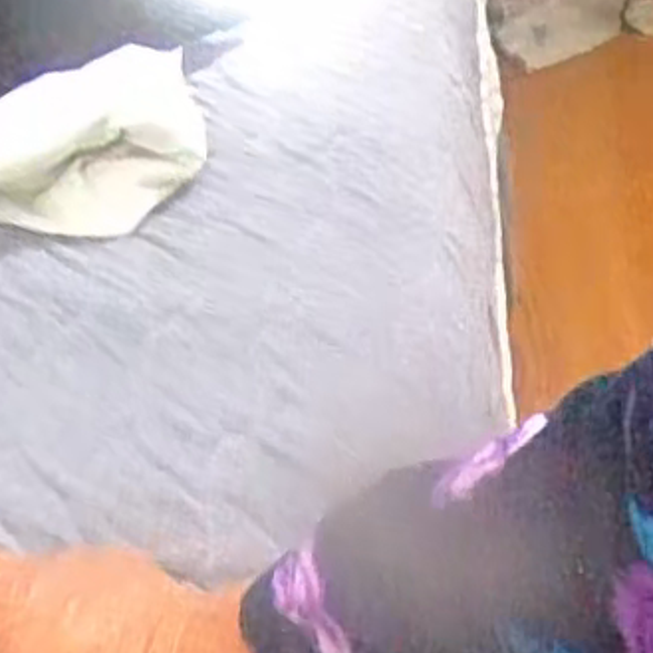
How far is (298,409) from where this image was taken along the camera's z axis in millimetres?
525

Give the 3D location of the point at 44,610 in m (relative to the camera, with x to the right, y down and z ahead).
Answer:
(-0.095, 0.096, 0.411)

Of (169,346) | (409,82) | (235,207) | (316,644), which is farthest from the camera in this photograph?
(409,82)

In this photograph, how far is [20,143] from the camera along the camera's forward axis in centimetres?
63.8

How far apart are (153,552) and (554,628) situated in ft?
0.660

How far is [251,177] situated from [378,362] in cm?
14.3

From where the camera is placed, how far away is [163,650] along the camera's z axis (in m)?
0.399

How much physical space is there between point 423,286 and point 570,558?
283 millimetres

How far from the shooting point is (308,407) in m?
0.527

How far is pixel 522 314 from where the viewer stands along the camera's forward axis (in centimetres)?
119.2

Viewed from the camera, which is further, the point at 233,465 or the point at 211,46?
the point at 211,46

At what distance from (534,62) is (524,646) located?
1128 mm

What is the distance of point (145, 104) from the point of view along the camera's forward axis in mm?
646

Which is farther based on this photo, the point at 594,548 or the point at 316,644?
the point at 316,644

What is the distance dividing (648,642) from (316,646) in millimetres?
102

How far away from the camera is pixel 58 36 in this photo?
0.703m

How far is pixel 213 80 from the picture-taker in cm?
70.1

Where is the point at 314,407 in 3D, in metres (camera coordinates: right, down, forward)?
(-0.005, 0.036, 0.527)

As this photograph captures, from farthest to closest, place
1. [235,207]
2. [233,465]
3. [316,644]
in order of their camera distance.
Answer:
1. [235,207]
2. [233,465]
3. [316,644]

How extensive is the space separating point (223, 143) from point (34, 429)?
0.203 metres

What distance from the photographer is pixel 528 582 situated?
33.6cm

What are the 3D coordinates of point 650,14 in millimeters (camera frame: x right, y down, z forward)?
(362, -349, 1327)

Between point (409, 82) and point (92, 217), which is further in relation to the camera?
point (409, 82)
